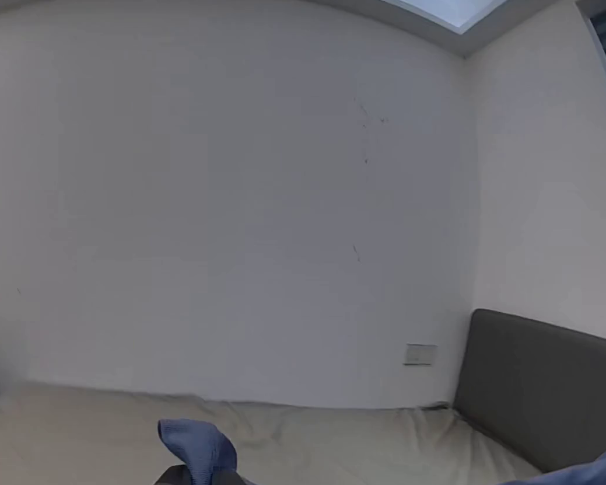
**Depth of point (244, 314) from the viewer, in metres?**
1.226

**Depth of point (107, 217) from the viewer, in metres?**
1.103

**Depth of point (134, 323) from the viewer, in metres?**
1.103

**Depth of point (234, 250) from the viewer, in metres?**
1.232

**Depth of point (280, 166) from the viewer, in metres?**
1.307

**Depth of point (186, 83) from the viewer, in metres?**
1.230

